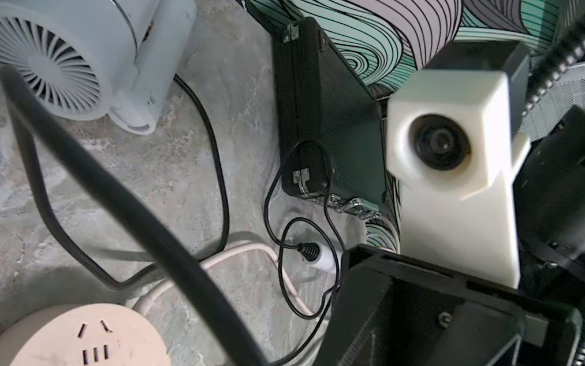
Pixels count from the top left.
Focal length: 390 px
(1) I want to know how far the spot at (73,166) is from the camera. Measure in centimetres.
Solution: In this image, the depth of the spot at (73,166) is roughly 7.9 cm.
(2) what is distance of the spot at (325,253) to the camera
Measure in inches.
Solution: The z-distance from the camera to the spot at (325,253) is 20.6 in.
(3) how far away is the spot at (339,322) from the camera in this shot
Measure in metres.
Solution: The spot at (339,322) has a depth from the camera of 0.140 m.
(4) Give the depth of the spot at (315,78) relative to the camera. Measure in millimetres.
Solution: Along the camera's viewing axis, the spot at (315,78) is 506 mm out.
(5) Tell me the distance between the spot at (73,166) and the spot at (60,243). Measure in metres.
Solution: The real-world distance between the spot at (73,166) and the spot at (60,243) is approximately 0.205 m.
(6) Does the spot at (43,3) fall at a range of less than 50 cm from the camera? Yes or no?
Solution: Yes
